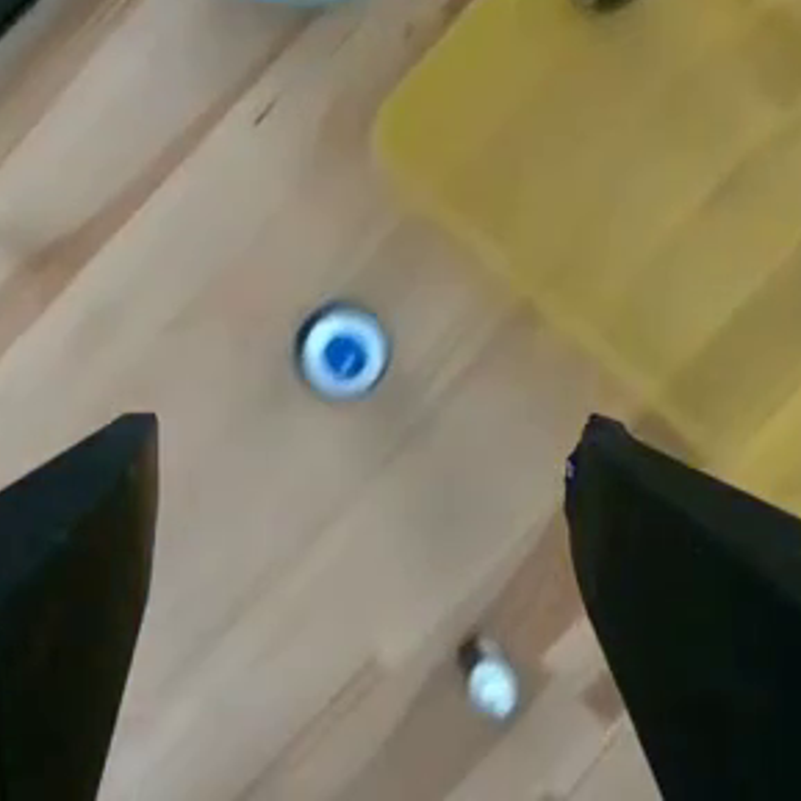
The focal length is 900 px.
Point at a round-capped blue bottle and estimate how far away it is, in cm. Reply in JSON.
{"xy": [345, 347], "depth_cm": 39.2}
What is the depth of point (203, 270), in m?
0.40
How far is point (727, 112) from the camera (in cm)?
39.7
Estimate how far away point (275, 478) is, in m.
0.40
